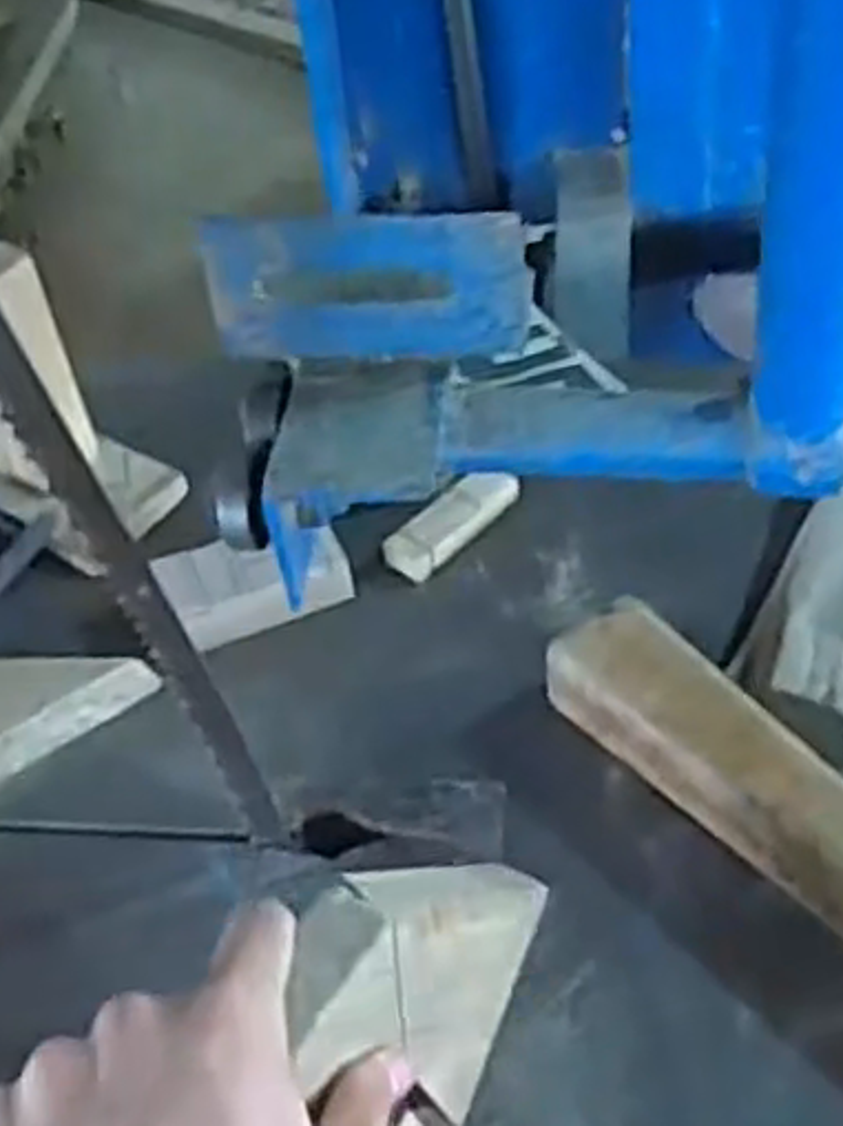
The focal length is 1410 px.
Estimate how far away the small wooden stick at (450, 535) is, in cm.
71.7
